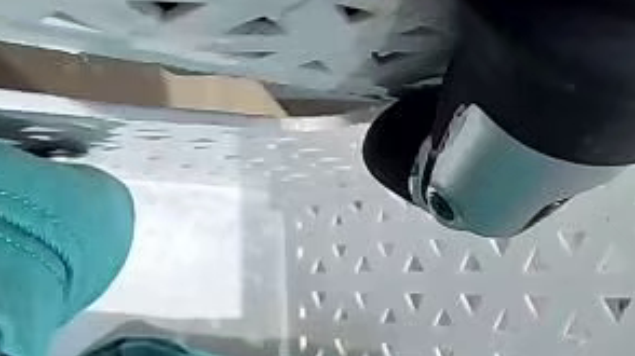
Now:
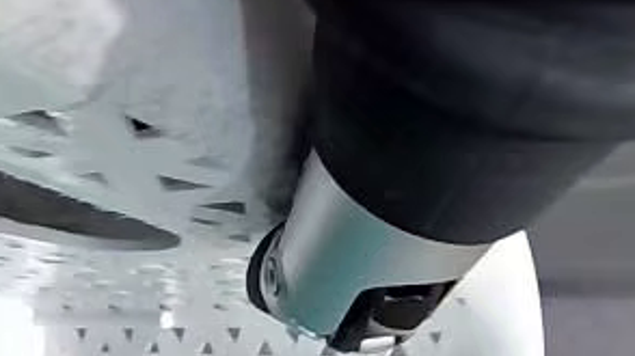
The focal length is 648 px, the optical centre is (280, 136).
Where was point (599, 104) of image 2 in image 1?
on the gripper
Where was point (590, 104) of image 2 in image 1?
on the gripper
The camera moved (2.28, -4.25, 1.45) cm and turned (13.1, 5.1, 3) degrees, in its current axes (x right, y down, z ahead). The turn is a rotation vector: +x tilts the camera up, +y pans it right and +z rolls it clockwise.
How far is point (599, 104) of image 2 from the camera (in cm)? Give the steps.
Same point in image 1: it moves with the camera, so can't triangulate
Depth by eye ≈ 5.9 cm
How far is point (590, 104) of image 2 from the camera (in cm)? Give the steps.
Same point in image 1: it moves with the camera, so can't triangulate
Depth by eye ≈ 5.9 cm
